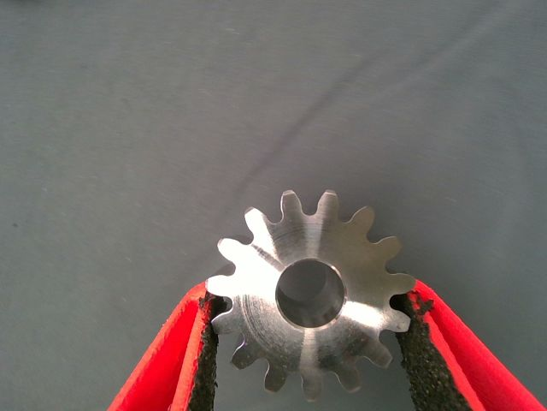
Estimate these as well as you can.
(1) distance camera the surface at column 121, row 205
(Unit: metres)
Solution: 0.169 metres
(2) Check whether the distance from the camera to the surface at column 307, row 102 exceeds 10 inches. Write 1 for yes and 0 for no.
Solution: 0
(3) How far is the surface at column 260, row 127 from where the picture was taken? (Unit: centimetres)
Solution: 16.5 centimetres
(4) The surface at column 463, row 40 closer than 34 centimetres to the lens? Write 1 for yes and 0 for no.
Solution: 1
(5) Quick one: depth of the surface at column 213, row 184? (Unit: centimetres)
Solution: 16.8 centimetres
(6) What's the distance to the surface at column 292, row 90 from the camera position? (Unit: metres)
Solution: 0.162 metres
